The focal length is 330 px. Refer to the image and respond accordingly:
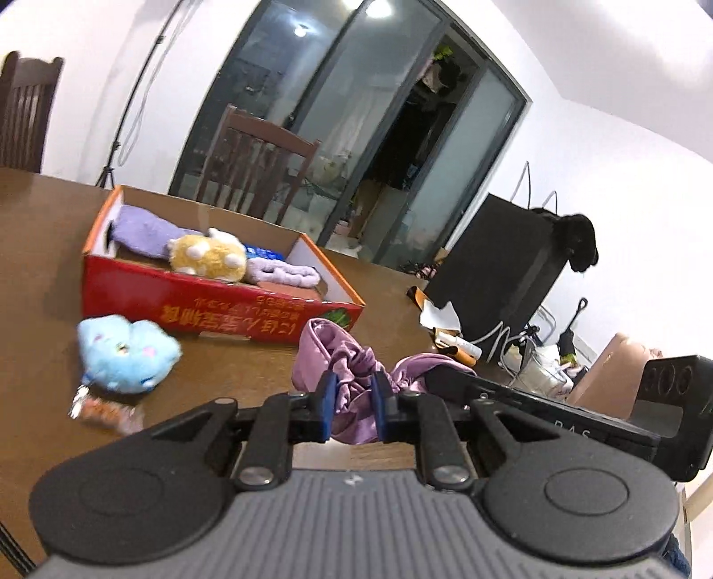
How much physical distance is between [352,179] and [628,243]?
2.192m

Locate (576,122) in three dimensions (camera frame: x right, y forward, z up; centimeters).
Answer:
(204.8, 225.9, 161.8)

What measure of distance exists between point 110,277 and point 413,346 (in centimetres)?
46.4

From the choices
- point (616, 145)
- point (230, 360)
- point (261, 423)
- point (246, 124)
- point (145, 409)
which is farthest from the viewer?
point (616, 145)

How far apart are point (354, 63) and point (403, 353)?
201.4 cm

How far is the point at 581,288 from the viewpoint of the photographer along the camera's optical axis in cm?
216.9

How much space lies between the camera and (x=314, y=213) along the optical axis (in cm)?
232.8

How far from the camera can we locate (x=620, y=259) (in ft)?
6.363

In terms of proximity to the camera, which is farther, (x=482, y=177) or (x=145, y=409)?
(x=482, y=177)

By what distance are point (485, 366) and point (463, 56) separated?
270.9 centimetres

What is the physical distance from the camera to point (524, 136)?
250.6 centimetres

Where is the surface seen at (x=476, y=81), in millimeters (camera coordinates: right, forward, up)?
(964, 2110, 1712)

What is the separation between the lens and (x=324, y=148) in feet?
6.732

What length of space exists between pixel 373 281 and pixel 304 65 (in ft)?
5.517

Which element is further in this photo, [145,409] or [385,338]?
[385,338]

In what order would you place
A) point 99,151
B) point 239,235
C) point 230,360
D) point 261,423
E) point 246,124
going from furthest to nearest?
point 99,151, point 246,124, point 239,235, point 230,360, point 261,423

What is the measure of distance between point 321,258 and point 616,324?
8.077 feet

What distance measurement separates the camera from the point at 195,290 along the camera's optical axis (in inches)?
11.37

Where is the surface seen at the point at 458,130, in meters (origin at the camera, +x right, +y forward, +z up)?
(0.824, 2.320, 1.329)

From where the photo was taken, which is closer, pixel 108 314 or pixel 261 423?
pixel 261 423

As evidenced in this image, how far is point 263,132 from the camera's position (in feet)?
3.653

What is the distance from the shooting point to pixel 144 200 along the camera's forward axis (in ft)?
1.310

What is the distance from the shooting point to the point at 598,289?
6.752 feet
